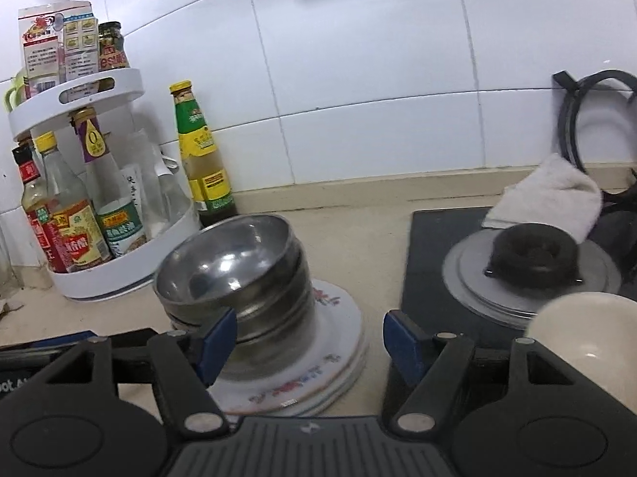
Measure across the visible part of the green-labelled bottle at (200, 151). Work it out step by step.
Real size: about 6.4 cm
Edges: (181, 157), (217, 146)
Size in the image = sqrt((217 - 181)^2 + (157 - 146)^2) = 38 px
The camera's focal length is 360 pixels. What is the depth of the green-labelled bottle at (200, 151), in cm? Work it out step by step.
Distance from the camera = focal length * real size / size in the image = 360 * 6.4 / 38 = 60.6 cm
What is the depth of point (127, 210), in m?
0.48
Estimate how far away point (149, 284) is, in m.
0.50
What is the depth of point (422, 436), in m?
0.05
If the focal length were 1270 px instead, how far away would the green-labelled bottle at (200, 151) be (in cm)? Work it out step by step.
Distance from the camera = focal length * real size / size in the image = 1270 * 6.4 / 38 = 213.9 cm
